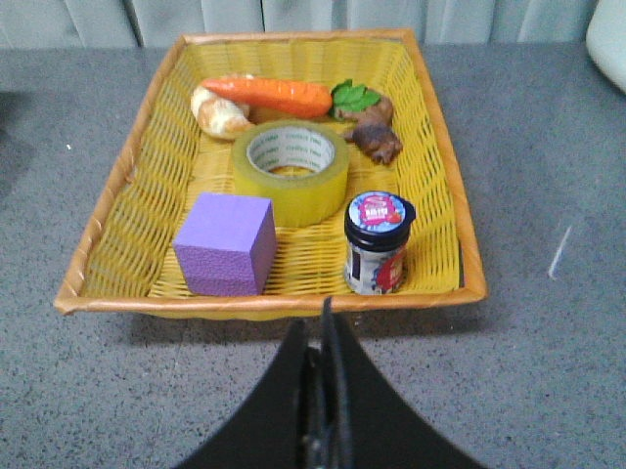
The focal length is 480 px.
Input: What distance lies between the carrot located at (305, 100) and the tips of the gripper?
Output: about 44 cm
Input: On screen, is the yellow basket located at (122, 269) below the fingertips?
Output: no
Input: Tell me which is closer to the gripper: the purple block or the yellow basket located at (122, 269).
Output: the purple block
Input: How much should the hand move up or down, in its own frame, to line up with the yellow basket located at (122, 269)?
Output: down 10 cm
